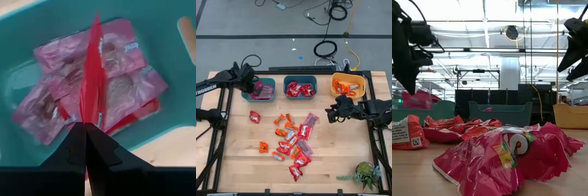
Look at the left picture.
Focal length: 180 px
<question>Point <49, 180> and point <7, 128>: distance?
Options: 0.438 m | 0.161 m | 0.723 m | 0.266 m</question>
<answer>0.161 m</answer>
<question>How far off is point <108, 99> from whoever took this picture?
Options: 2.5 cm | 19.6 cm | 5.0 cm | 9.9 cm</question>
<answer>19.6 cm</answer>
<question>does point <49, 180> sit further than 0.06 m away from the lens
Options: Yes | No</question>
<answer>No</answer>
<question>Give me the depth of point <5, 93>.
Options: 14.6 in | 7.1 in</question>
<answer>7.1 in</answer>
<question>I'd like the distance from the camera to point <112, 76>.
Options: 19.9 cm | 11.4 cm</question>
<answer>19.9 cm</answer>
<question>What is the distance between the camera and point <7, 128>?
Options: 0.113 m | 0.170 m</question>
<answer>0.170 m</answer>
